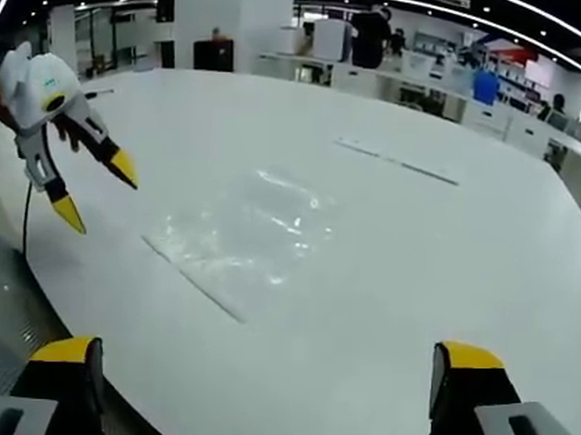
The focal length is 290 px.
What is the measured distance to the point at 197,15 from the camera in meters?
2.447

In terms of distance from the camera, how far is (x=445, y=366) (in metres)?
0.079

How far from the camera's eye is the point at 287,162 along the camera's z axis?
1.700 ft

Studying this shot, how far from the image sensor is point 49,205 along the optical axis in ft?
1.122

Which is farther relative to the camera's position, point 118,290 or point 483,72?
point 483,72

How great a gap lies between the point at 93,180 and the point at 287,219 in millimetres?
335

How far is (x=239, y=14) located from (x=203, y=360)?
2.933 m

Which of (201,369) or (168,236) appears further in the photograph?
(168,236)

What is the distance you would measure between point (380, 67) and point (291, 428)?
104.38 inches

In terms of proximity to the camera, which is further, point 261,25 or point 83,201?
point 261,25

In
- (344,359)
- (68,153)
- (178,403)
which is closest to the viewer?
(178,403)

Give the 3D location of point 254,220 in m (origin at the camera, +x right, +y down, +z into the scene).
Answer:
(-0.046, 0.005, 0.370)

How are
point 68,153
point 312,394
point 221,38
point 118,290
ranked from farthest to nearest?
1. point 221,38
2. point 68,153
3. point 118,290
4. point 312,394

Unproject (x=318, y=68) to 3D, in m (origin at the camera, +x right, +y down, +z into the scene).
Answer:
(0.468, -2.304, 4.122)

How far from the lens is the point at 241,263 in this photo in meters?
0.305

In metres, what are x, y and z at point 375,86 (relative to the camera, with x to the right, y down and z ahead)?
(0.721, -1.072, 2.187)

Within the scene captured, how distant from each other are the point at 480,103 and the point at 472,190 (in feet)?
6.432

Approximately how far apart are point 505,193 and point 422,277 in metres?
0.405

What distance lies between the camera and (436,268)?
0.323m

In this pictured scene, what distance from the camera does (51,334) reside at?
0.194m

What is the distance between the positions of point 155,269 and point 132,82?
133.0cm

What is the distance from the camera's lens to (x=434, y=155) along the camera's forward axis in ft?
2.067

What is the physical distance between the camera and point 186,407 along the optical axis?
6.83 inches
